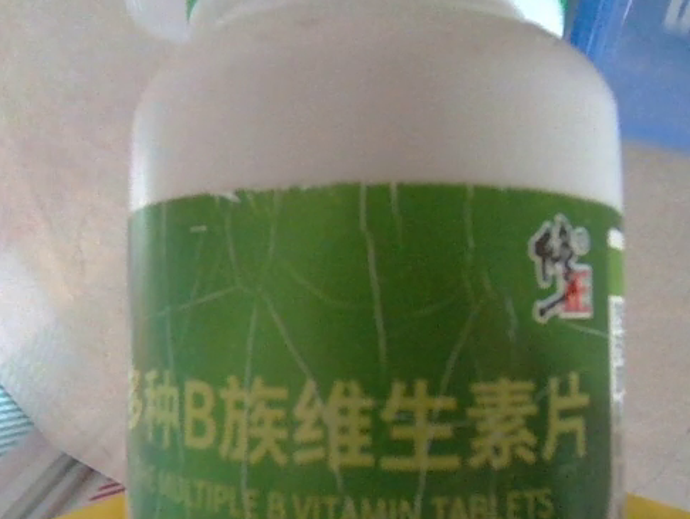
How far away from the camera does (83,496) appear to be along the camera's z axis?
0.59 m

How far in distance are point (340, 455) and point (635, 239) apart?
0.309 ft

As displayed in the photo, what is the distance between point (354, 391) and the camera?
1.96 inches

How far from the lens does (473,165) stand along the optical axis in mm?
52

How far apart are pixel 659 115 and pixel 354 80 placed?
7.3 cm

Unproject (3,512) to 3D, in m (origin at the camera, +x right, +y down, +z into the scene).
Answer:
(-0.335, 0.248, 0.546)

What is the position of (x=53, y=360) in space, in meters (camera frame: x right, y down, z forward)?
(-0.191, 0.066, 0.369)

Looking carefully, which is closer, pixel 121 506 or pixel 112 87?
pixel 121 506

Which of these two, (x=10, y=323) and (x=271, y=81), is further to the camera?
(x=10, y=323)

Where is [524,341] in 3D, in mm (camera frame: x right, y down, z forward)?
(17, 8, 52)

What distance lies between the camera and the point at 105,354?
0.32m

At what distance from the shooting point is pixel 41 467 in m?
0.57

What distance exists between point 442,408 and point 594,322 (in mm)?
19

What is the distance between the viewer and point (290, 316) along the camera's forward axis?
0.169ft

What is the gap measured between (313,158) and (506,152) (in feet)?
0.06

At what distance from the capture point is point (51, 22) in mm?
162

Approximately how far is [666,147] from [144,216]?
92mm

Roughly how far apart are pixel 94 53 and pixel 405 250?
0.14 m

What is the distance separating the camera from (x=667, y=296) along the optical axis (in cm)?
12.1

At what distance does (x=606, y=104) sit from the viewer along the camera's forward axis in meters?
0.06

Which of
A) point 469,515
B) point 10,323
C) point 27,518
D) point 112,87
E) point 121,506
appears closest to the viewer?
point 469,515

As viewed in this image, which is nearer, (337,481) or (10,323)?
(337,481)

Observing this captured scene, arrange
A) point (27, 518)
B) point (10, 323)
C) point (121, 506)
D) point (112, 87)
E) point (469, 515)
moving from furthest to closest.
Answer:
1. point (27, 518)
2. point (10, 323)
3. point (112, 87)
4. point (121, 506)
5. point (469, 515)
